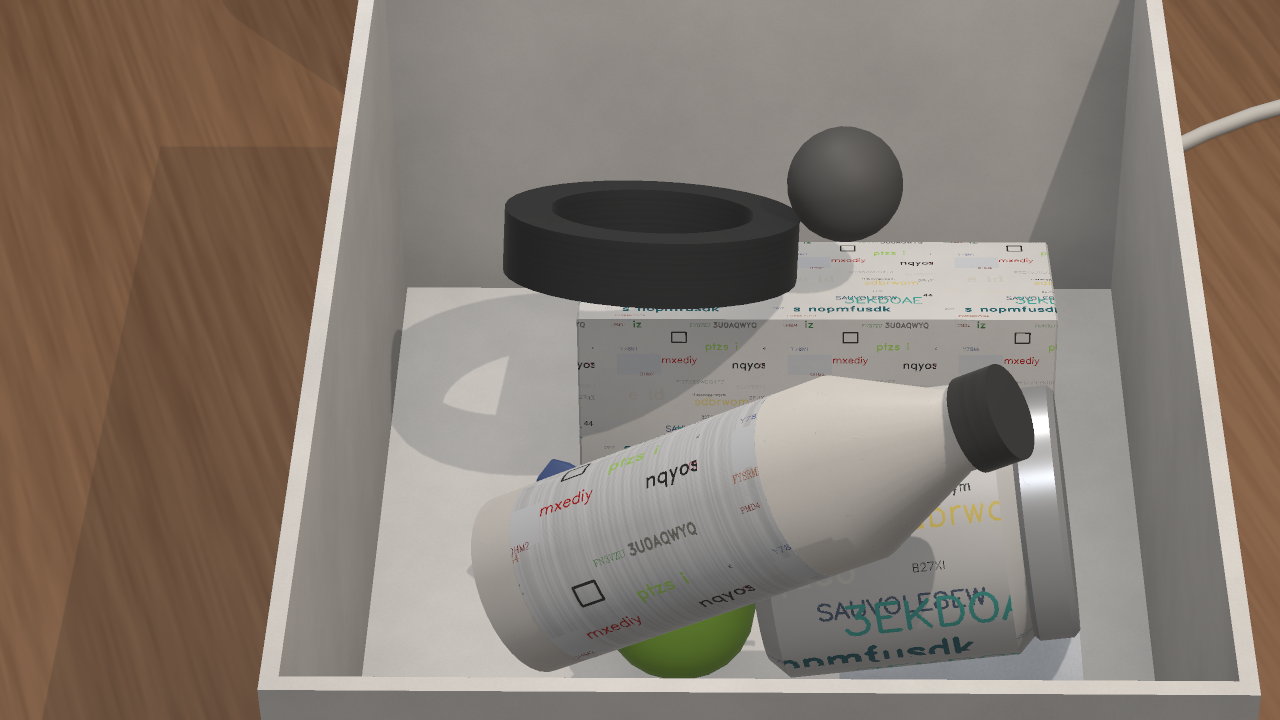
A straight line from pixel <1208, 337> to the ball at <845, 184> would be 0.17 m long.
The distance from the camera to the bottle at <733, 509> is 1.11 m.
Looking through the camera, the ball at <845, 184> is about 1.34 m away.
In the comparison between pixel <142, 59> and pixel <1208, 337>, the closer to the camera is pixel <1208, 337>.
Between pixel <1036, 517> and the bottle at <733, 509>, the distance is 0.11 m.
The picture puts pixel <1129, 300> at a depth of 1.43 m.
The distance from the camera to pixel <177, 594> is 1.38 m.
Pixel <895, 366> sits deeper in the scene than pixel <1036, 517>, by 0.22 m.
